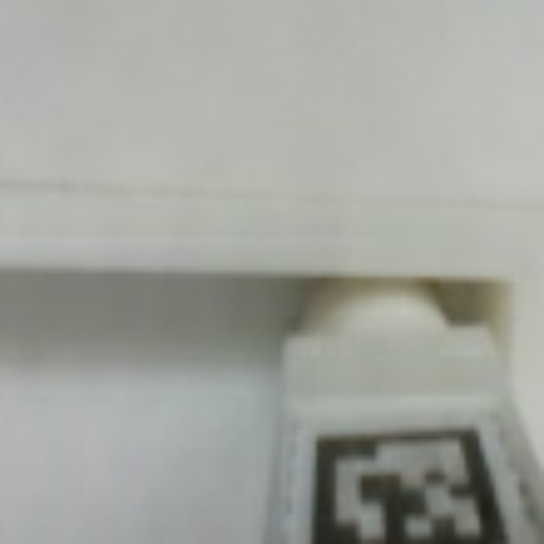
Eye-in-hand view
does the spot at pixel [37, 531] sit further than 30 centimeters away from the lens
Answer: no
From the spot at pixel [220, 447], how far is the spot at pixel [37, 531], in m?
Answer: 0.035 meters
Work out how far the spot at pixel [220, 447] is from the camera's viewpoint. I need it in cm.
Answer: 14.9 centimeters
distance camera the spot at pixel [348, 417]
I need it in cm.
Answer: 9.5 centimeters
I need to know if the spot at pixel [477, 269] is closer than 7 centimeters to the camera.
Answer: no
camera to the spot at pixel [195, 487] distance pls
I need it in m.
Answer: 0.150 meters
